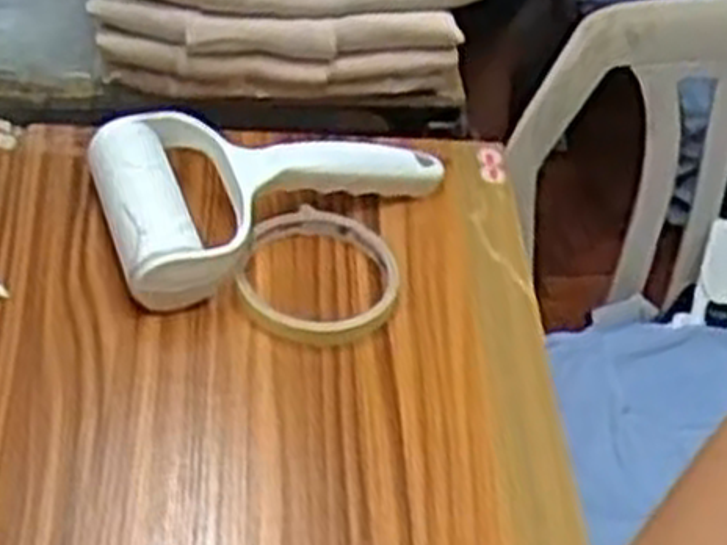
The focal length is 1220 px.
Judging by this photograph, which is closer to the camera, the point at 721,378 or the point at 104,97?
the point at 104,97

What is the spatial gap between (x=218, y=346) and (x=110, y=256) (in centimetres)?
7.7

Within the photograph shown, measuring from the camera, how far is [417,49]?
2.331 ft

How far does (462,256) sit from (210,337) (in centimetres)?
15.1

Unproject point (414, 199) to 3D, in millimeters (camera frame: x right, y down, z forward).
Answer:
(28, -42, 698)

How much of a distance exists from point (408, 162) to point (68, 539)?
0.283 meters

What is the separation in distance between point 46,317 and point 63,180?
10.1 cm

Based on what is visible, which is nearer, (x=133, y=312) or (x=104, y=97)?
(x=133, y=312)

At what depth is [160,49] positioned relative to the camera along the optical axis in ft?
2.236

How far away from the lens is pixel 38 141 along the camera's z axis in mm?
705

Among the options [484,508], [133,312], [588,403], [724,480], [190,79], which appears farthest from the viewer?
[588,403]

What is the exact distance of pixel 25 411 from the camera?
0.577m

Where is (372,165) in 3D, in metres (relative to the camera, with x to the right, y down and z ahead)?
(0.004, -0.059, 0.673)

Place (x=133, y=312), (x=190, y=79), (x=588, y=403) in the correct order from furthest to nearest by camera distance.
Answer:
(x=588, y=403) → (x=190, y=79) → (x=133, y=312)

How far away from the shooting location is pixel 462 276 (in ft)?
2.190

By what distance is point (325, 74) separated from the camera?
2.308 feet

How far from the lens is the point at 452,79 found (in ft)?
2.405

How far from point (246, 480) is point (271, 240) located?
0.149m

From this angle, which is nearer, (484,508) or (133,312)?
(484,508)

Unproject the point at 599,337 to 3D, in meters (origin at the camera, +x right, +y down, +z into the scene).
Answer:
(0.221, 0.060, 1.189)

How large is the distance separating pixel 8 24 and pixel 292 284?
235 mm

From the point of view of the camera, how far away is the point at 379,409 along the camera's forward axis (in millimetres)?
591

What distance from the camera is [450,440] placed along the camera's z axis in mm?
584
